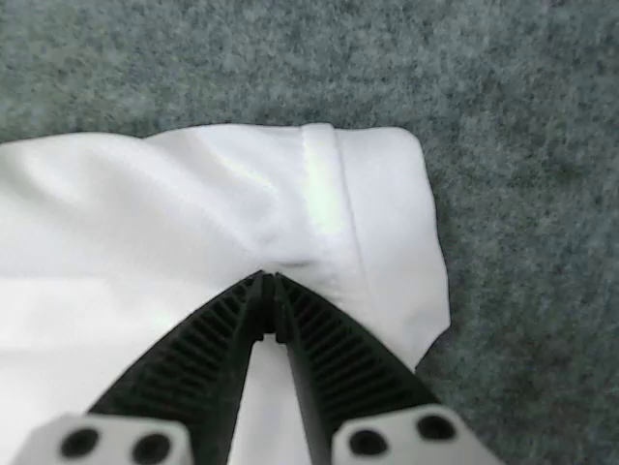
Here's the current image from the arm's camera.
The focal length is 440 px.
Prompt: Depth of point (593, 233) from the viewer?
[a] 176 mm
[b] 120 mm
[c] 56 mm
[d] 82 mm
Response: [b]

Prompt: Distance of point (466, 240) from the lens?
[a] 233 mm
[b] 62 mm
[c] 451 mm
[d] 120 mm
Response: [d]

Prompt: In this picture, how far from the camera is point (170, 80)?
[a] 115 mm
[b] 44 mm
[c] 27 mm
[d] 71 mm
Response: [a]

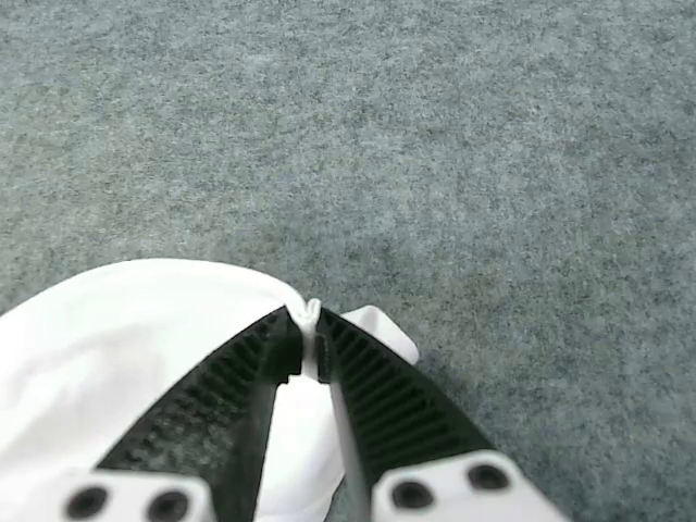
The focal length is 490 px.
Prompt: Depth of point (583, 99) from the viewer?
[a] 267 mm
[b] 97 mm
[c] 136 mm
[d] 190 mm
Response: [d]

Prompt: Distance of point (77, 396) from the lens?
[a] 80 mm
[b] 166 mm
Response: [b]

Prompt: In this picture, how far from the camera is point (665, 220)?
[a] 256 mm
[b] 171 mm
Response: [b]

